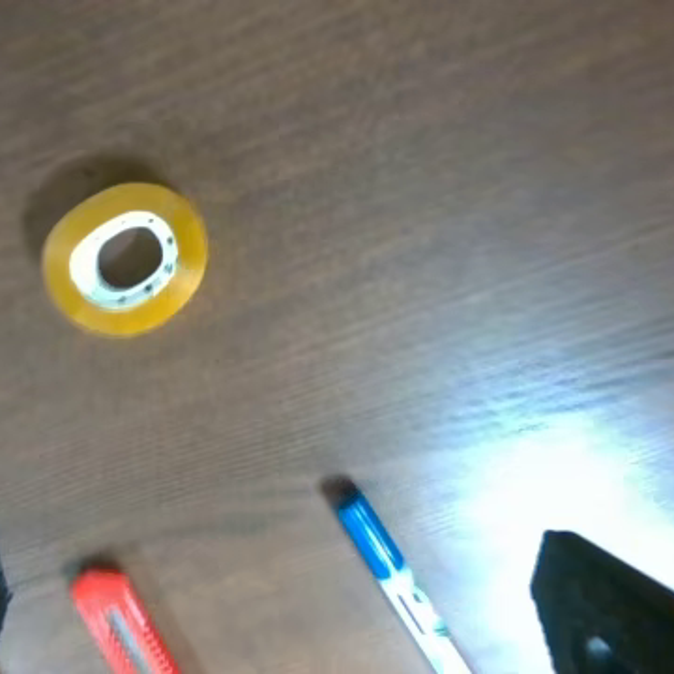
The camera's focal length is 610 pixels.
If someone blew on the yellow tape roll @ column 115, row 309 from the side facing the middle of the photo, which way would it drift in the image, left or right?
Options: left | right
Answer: left
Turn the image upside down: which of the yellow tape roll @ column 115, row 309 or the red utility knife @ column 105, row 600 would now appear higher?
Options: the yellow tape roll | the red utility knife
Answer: the red utility knife
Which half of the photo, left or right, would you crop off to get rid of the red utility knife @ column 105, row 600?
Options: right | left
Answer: left
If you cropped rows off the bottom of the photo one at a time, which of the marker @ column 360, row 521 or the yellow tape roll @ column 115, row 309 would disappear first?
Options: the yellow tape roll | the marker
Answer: the marker
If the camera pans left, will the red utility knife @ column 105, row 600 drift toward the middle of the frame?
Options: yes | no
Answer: yes
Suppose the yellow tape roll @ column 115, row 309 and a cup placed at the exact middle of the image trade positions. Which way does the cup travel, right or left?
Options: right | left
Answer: left
